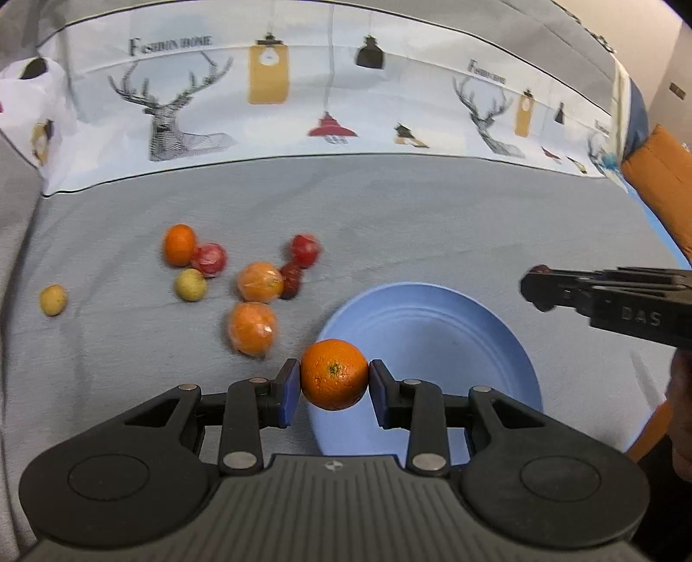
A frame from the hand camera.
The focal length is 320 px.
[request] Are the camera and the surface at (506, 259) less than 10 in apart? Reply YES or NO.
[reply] NO
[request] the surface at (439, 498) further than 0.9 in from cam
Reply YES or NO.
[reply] YES
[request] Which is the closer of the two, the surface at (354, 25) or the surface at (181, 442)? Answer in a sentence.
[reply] The surface at (181, 442) is nearer the lens.
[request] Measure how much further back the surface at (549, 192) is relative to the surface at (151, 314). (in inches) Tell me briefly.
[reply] Roughly 12.0 in farther from the camera.
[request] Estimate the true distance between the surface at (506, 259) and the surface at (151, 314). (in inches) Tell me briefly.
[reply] Close to 15.8 in.
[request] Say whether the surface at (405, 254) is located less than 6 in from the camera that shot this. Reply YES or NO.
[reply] NO
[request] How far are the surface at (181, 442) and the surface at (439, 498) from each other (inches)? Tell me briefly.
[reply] 2.3 in or so.
